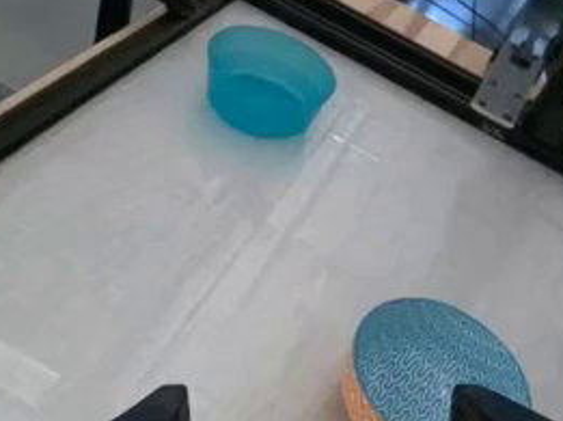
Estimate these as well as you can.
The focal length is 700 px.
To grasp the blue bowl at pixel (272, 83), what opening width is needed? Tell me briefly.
Just about 11.4 centimeters.
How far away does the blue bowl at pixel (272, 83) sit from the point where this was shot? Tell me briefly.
Around 61.4 centimeters.
